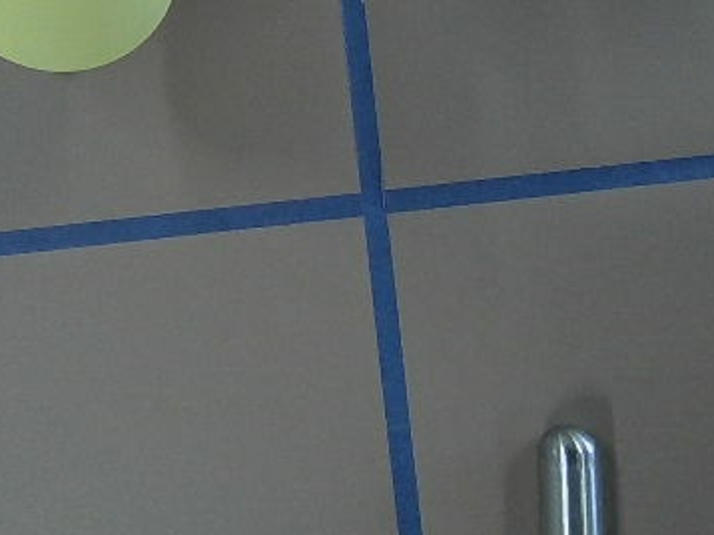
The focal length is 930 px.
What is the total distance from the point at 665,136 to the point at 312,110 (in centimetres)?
14.5

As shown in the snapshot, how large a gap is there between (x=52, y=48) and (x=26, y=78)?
0.109 m

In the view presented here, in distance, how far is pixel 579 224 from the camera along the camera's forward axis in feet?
1.266

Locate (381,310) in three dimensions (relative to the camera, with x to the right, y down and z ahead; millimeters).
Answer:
(10, 17, 385)

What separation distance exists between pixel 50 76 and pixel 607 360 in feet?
0.842

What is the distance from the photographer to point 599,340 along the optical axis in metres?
0.390

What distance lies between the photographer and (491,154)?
0.382m

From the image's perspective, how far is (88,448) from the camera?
1.258 ft

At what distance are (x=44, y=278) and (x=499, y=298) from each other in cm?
18.7

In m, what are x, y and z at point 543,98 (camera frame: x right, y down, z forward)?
(0.077, -0.069, 0.382)

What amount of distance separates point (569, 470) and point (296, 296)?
0.420 ft

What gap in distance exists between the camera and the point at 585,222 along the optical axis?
38.6 cm

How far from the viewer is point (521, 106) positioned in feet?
1.251

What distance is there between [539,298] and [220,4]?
178 mm

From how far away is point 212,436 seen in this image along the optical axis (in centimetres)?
38.6

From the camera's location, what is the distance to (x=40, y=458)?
0.383m

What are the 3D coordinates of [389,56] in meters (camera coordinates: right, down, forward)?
(0.014, -0.087, 0.377)

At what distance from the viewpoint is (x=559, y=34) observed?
38.0cm
